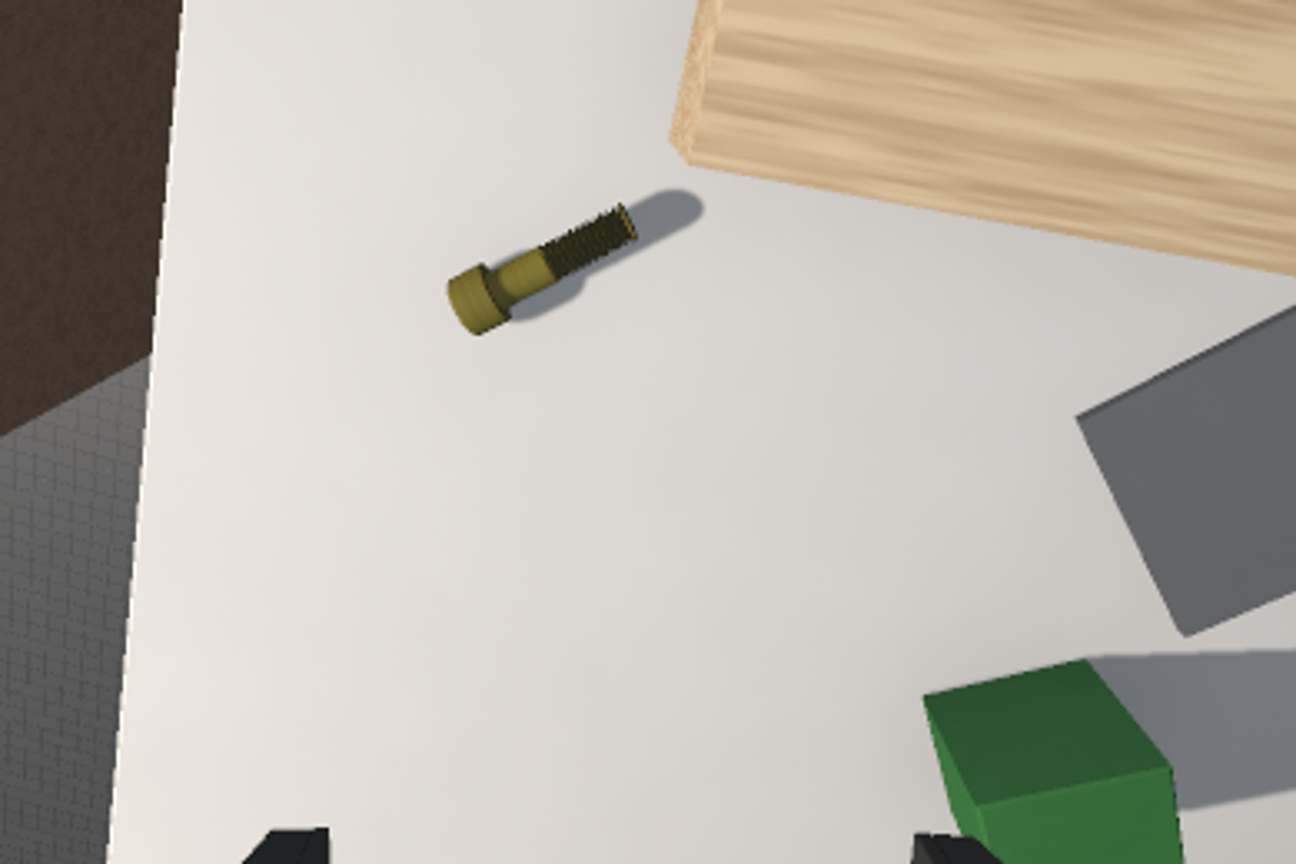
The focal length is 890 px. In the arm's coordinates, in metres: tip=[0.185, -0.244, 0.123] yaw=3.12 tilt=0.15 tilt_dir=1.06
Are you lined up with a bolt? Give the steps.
Bolt: pixel (533, 270)
Where the gripper would land: (625, 428)
Offset right in the image ≈ -0.028 m
Offset up in the image ≈ 0.052 m
Image right, in the arm's axes = (cos(yaw), sin(yaw)) = (cos(3.12), sin(3.12)) = (-1.000, 0.022)
Image up, in the arm's axes = (-sin(yaw), cos(yaw)) = (-0.022, -1.000)
Move = offset right · image right + offset up · image up = -0.028 · (-1.000, 0.022) + 0.052 · (-0.022, -1.000) = (0.027, -0.053) m
Goal = tip + move = (0.185, -0.244) + (0.027, -0.053) = (0.212, -0.297) m
Distance to move = √(0.027² + (-0.053)²) = 0.059 m
Lined up (within 0.02 m)? 0.059 ≥ 0.02, so no
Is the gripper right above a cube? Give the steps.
Cube: pixel (1061, 789)
Where the gripper would land: (625, 428)
Offset right in the image ≈ 0.132 m
Offset up in the image ≈ -0.087 m
Image right, in the arm's axes = (cos(yaw), sin(yaw)) = (cos(3.12), sin(3.12)) = (-1.000, 0.022)
Image up, in the arm's axes = (-sin(yaw), cos(yaw)) = (-0.022, -1.000)
Move = offset right · image right + offset up · image up = 0.132 · (-1.000, 0.022) + (-0.087) · (-0.022, -1.000) = (-0.130, 0.090) m
Goal = tip + move = (0.185, -0.244) + (-0.130, 0.090) = (0.055, -0.154) m
Distance to move = √((-0.130)² + 0.090²) = 0.158 m
Lined up (within 0.02 m)? 0.158 ≥ 0.02, so no
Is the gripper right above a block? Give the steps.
Block: pixel (1151, 54)
Where the gripper would land: (625, 428)
Offset right in the image ≈ 0.087 m
Offset up in the image ≈ 0.106 m
Image right, in the arm's axes = (cos(yaw), sin(yaw)) = (cos(3.12), sin(3.12)) = (-1.000, 0.022)
Image up, in the arm's axes = (-sin(yaw), cos(yaw)) = (-0.022, -1.000)
Move = offset right · image right + offset up · image up = 0.087 · (-1.000, 0.022) + 0.106 · (-0.022, -1.000) = (-0.089, -0.104) m
Goal = tip + move = (0.185, -0.244) + (-0.089, -0.104) = (0.096, -0.348) m
Distance to move = √((-0.089)² + (-0.104)²) = 0.137 m
Lined up (within 0.02 m)? 0.137 ≥ 0.02, so no
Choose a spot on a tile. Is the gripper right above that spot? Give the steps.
Tile: pixel (1287, 453)
Where the gripper would land: (625, 428)
Offset right in the image ≈ 0.198 m
Offset up in the image ≈ 0.002 m
Image right, in the arm's axes = (cos(yaw), sin(yaw)) = (cos(3.12), sin(3.12)) = (-1.000, 0.022)
Image up, in the arm's axes = (-sin(yaw), cos(yaw)) = (-0.022, -1.000)
Move = offset right · image right + offset up · image up = 0.198 · (-1.000, 0.022) + 0.002 · (-0.022, -1.000) = (-0.198, 0.002) m
Goal = tip + move = (0.185, -0.244) + (-0.198, 0.002) = (-0.013, -0.242) m
Distance to move = √((-0.198)² + 0.002²) = 0.198 m
Lined up (within 0.02 m)? 0.198 ≥ 0.02, so no
